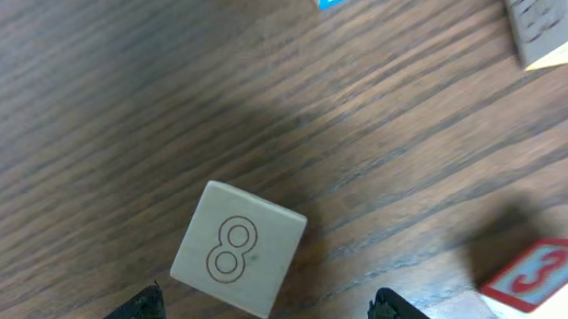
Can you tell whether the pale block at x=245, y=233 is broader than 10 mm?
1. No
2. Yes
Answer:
2
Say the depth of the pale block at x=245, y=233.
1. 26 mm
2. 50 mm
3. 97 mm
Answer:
3
